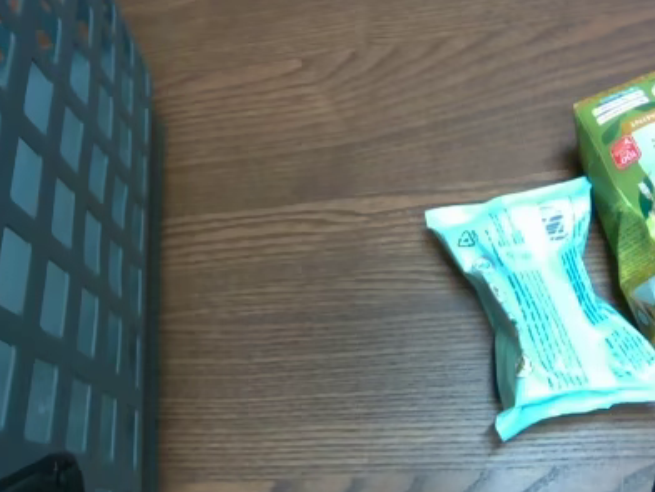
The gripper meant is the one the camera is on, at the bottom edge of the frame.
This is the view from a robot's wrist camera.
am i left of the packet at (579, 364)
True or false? true
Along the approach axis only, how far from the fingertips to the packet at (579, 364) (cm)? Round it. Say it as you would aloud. thirteen centimetres
